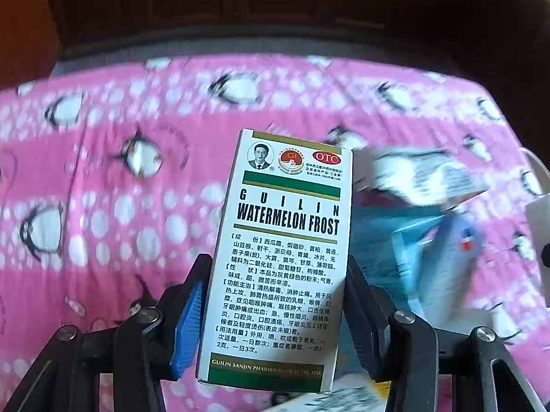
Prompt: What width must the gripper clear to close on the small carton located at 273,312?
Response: Around 49 mm.

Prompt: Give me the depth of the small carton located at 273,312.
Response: Around 95 mm.

